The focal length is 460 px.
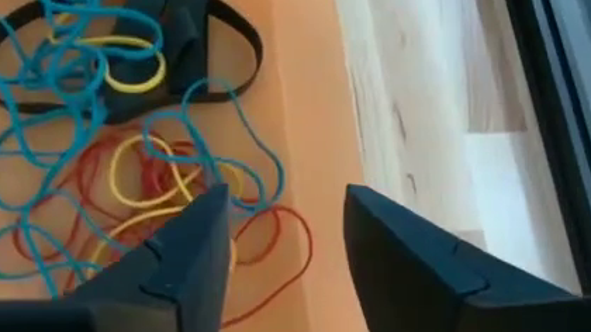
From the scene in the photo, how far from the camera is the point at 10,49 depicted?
0.696 feet

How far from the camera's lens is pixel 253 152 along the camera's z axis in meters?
0.237

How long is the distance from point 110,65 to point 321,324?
0.515 feet

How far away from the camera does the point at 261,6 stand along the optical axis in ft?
0.843

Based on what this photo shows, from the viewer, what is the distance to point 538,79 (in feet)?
0.948

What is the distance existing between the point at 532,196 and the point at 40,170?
10.45 inches

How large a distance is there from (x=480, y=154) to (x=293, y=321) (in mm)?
143

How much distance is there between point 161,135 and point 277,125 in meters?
0.061

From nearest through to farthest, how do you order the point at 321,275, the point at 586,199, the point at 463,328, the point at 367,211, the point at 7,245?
the point at 463,328, the point at 367,211, the point at 7,245, the point at 321,275, the point at 586,199

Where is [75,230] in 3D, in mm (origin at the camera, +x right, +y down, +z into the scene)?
(-101, 29, 205)

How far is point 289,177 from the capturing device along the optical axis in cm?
24.0

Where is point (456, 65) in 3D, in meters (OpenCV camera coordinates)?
(0.097, -0.062, 0.284)

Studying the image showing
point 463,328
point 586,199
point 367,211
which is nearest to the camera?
point 463,328

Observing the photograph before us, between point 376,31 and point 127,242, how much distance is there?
183mm

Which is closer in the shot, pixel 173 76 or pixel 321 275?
pixel 173 76

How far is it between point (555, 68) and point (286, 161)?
0.566 ft

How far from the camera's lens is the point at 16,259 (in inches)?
7.74

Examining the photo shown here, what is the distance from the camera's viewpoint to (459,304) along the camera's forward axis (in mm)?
65

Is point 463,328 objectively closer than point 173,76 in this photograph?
Yes

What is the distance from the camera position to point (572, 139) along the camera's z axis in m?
0.274

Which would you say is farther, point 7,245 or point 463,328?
point 7,245

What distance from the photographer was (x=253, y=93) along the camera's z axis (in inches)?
9.62

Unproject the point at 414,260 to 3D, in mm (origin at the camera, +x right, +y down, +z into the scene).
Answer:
(19, 15, 76)
